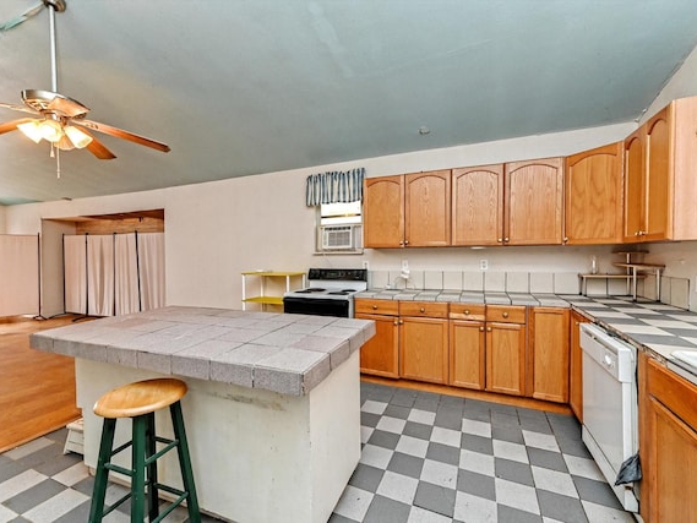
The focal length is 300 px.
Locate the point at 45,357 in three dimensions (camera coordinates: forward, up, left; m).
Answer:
(3.83, -1.22, 3.84)

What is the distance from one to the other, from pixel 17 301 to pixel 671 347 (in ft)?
30.9

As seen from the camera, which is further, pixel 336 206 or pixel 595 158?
pixel 336 206

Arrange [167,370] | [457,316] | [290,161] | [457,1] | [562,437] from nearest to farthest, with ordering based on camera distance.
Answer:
[167,370] < [457,1] < [562,437] < [457,316] < [290,161]

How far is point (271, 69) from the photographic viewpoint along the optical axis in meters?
2.29

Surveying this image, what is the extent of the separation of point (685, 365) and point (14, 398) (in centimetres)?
461

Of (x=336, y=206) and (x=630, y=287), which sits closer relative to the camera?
(x=630, y=287)

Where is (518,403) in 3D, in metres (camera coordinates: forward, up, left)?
(2.52, -1.19, -1.43)

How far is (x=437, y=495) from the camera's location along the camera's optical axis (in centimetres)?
157

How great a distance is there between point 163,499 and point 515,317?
2623 millimetres

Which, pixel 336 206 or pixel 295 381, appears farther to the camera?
pixel 336 206

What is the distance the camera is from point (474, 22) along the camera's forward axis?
182cm

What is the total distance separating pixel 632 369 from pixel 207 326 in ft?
6.84

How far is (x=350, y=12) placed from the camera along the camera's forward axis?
5.94 ft

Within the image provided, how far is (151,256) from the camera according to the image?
5.83 meters

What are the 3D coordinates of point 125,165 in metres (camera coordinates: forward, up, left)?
(4.23, 1.34, 3.13)

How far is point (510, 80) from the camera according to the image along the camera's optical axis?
7.31 feet

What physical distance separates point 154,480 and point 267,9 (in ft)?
8.54

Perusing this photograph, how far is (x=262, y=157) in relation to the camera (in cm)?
365

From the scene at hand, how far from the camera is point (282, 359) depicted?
111 centimetres

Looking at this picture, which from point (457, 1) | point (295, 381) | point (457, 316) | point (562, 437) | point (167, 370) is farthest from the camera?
point (457, 316)

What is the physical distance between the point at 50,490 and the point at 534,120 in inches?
167

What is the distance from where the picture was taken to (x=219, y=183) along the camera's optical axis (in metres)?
4.40
